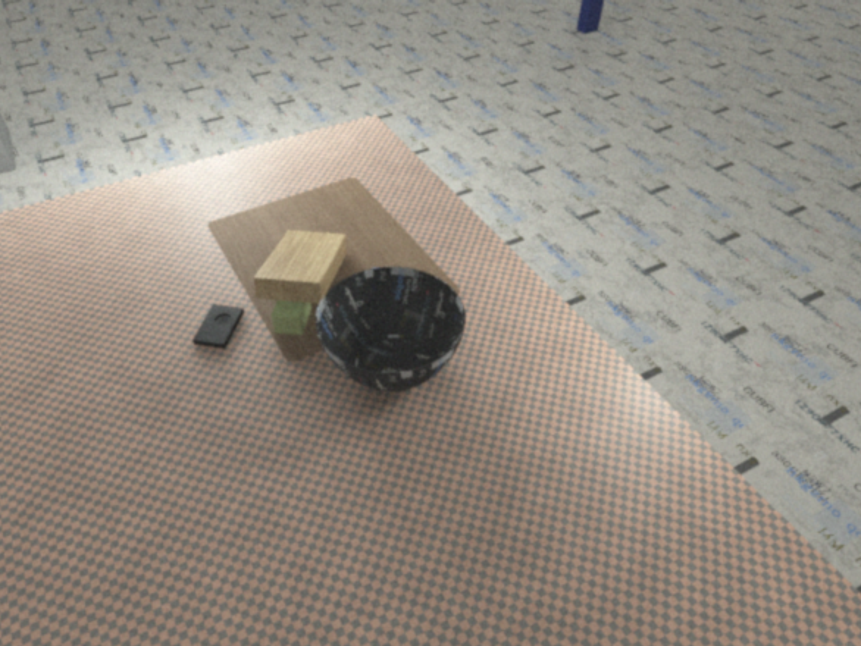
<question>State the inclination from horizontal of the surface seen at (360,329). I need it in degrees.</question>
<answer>54</answer>
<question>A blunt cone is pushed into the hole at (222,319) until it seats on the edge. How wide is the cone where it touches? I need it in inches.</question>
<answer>1.2</answer>
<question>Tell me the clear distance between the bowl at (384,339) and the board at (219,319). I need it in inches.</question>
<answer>7.9</answer>
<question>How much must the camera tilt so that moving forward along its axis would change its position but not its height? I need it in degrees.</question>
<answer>46</answer>
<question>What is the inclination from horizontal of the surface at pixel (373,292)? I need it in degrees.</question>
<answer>68</answer>
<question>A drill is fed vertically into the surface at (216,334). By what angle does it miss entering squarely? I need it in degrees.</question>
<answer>0</answer>
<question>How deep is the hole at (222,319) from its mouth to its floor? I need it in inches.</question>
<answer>0.2</answer>
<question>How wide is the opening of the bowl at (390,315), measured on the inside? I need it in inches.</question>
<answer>9.3</answer>
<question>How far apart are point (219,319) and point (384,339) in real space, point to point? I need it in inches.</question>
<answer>12.2</answer>
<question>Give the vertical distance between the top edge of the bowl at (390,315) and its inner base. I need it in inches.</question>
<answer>4.6</answer>
